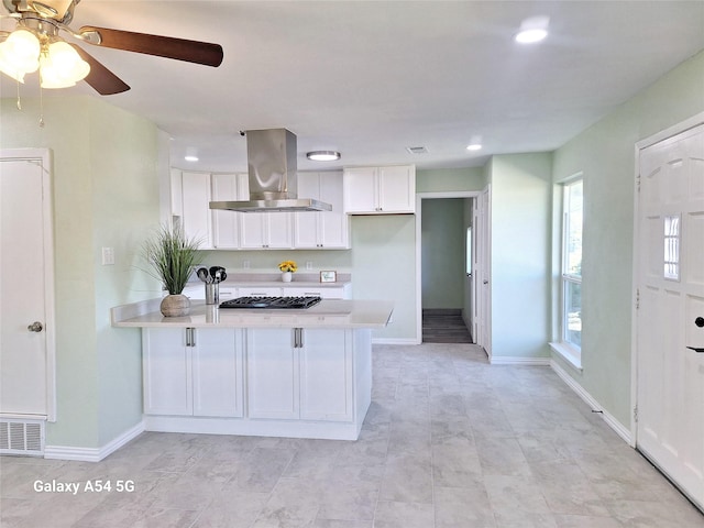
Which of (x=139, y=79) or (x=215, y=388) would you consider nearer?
(x=139, y=79)

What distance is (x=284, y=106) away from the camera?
310 cm

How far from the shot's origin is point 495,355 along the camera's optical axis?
16.7 feet

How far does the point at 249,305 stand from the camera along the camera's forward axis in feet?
11.8

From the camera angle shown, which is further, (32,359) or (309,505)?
(32,359)

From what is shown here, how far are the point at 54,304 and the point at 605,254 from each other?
4022 mm

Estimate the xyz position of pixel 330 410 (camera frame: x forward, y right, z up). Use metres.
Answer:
(3.16, -0.15, -1.06)

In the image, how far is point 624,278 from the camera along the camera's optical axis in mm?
3150

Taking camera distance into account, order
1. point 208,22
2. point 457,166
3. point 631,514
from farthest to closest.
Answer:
point 457,166 → point 631,514 → point 208,22

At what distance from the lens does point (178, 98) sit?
289 centimetres

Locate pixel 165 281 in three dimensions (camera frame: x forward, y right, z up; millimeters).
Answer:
(3377, -1432, -131)

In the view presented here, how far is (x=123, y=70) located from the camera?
8.02ft

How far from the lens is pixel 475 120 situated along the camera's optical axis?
347 cm

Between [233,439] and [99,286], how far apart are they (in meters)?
1.43

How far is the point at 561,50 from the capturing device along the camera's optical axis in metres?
2.20

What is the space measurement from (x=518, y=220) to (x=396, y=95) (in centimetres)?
270

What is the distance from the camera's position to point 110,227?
303 centimetres

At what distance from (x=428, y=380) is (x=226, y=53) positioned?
139 inches

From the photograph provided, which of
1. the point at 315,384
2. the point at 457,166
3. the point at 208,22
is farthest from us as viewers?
the point at 457,166

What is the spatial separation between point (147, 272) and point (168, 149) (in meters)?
1.14

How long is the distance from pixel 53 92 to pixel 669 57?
3593 millimetres

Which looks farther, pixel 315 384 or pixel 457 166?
pixel 457 166

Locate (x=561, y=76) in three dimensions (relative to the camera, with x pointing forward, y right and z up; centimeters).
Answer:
(256, 122, 109)
